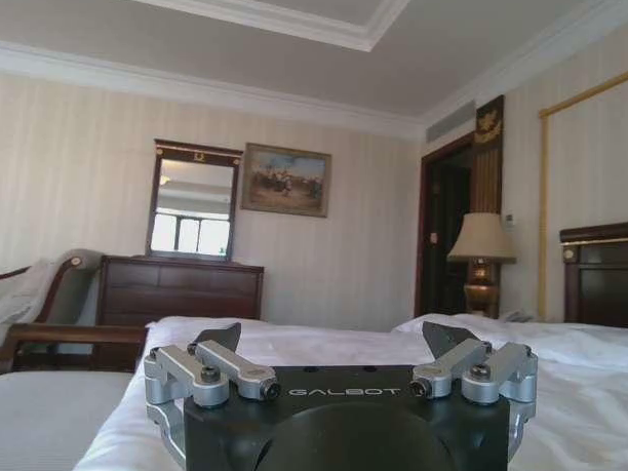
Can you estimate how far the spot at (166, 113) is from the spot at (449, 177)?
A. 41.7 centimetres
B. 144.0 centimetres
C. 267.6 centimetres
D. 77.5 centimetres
C. 267.6 centimetres
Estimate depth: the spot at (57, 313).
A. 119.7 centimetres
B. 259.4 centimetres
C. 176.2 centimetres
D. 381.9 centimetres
B. 259.4 centimetres
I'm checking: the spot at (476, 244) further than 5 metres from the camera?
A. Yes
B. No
B. No
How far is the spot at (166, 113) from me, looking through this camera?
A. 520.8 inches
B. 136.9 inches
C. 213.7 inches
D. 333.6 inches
B. 136.9 inches
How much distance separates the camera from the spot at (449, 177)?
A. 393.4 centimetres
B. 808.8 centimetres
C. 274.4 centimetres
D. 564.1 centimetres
A. 393.4 centimetres
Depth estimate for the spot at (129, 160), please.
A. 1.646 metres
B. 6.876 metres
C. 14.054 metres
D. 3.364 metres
D. 3.364 metres
